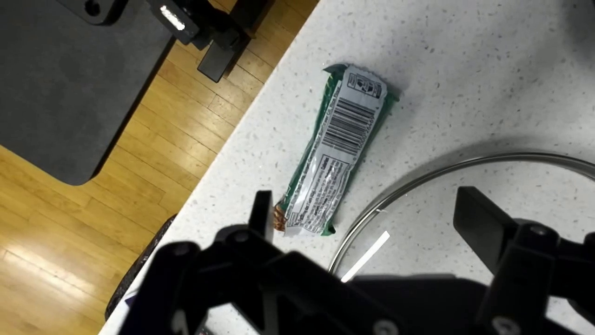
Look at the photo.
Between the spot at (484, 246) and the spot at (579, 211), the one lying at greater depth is the spot at (579, 211).
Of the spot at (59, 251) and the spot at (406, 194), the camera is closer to the spot at (406, 194).
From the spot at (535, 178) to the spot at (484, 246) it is 159 mm.
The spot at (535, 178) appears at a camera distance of 253 mm.
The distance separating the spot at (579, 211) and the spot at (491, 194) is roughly 71 mm.
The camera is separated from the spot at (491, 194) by 258 mm.
